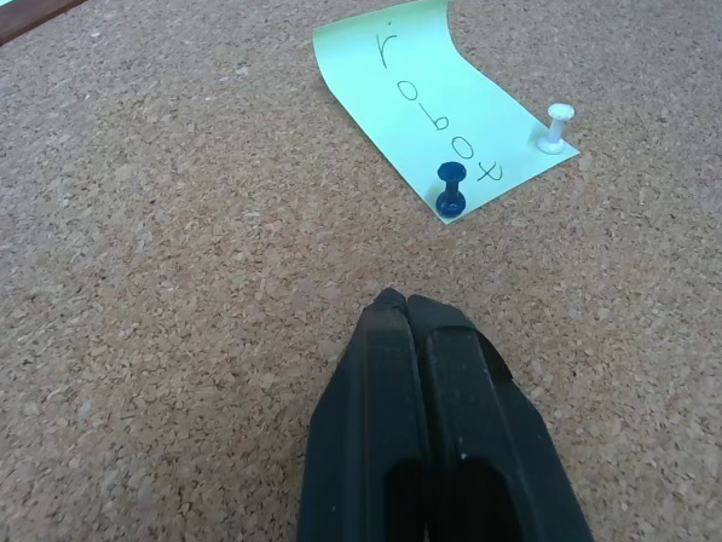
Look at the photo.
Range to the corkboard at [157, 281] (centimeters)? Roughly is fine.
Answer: approx. 11 cm
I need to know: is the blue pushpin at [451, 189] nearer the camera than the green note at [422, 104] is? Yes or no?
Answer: yes
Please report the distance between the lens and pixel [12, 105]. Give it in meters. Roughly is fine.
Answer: approx. 0.15 m
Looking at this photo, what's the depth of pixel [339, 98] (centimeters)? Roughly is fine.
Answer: approx. 15 cm
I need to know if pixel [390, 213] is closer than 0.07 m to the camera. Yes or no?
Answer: no
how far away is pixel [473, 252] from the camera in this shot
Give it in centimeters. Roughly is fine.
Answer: approx. 12 cm
